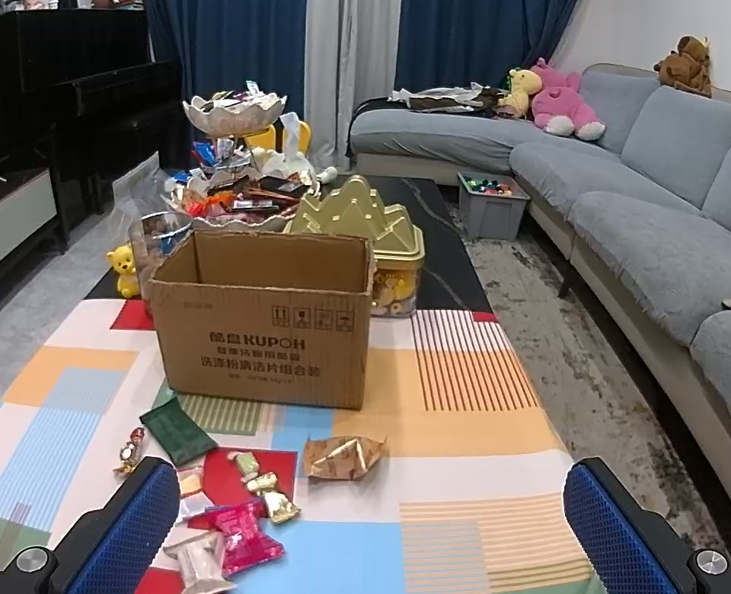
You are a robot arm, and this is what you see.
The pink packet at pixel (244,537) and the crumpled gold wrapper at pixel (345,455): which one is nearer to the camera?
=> the pink packet
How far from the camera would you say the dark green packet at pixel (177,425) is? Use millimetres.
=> 476 millimetres
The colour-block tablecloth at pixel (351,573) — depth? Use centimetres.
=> 35.0 centimetres
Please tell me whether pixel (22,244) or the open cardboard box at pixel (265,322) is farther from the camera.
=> pixel (22,244)
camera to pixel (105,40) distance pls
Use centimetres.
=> 204.5 centimetres
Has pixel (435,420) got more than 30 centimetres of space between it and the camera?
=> yes
